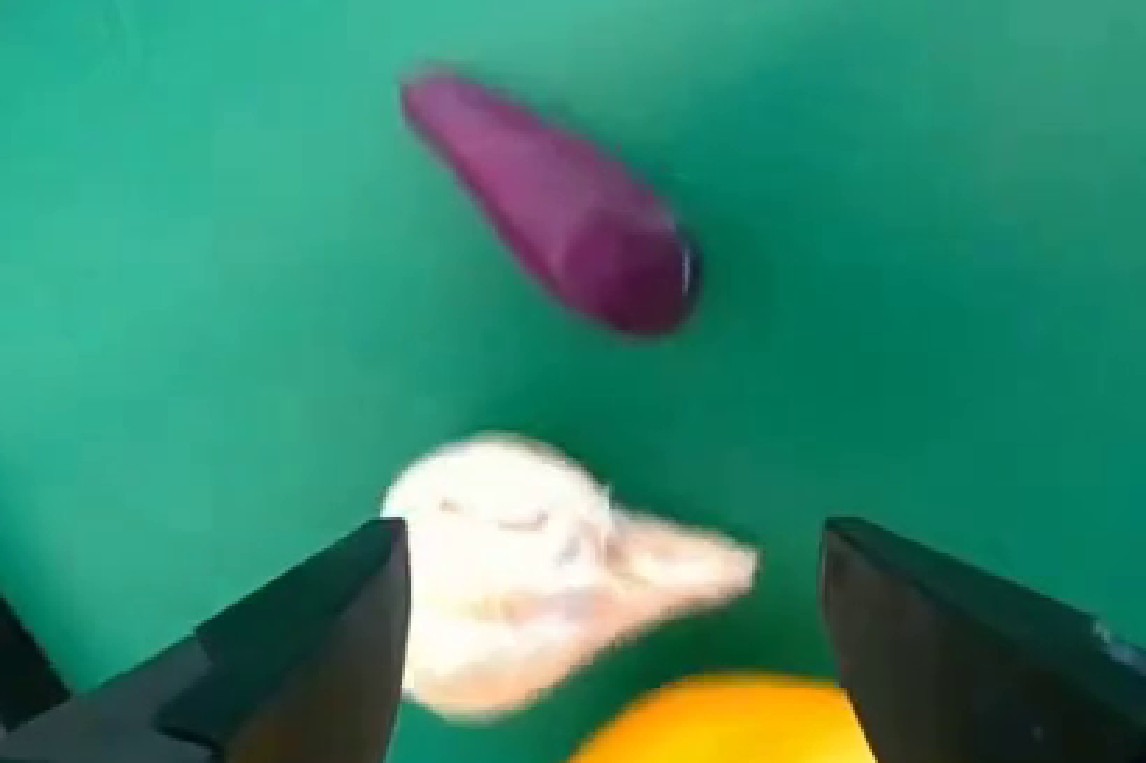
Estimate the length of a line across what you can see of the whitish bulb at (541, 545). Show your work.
True span ≈ 4.2 cm
Endpoints: (485, 437), (597, 653)
Span in the image = √((597 − 485)² + (653 − 437)²) = 243 px
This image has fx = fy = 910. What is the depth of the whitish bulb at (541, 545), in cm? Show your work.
Distance = focal length × true span / span in the image = 910 × 4.2 / 243 = 15.7 cm
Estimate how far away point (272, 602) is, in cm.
8.1
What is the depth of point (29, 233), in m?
0.176
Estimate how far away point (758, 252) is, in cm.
15.4
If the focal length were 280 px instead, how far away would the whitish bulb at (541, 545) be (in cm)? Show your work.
Distance = focal length × true span / span in the image = 280 × 4.2 / 243 = 4.8 cm
